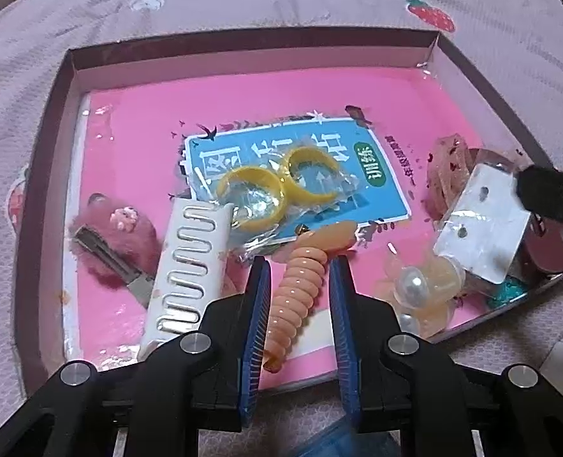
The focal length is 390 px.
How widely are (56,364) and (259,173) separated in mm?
142

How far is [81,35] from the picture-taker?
0.28 metres

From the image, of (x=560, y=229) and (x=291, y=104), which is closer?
(x=560, y=229)

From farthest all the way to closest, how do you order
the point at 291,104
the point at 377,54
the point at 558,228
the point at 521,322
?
the point at 377,54
the point at 291,104
the point at 558,228
the point at 521,322

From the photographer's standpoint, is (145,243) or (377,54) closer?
(145,243)

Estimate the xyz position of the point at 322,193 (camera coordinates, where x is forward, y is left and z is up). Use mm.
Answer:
(217, -23, 19)

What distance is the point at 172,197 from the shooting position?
0.696 ft

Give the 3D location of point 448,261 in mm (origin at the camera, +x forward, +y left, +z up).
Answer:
(159, -72, -16)

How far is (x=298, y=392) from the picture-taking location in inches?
6.48

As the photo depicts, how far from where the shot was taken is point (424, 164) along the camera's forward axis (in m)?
0.25

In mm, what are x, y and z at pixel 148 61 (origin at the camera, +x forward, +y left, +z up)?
(249, 96, 116)

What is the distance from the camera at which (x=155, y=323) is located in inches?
5.44

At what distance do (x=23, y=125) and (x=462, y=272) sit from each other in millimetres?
278

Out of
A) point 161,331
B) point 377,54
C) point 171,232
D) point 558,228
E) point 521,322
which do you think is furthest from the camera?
point 377,54

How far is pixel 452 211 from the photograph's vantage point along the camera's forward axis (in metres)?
0.19

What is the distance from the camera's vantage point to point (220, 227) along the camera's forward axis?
16.3 cm

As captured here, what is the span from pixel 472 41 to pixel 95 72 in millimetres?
376

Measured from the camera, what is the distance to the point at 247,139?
239 millimetres

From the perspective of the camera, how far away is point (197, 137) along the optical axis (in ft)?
0.78

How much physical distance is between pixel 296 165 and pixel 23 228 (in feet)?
0.49

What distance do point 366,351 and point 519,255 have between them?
16.0cm

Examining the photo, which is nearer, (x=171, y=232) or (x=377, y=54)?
(x=171, y=232)

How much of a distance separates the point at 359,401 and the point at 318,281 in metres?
0.11
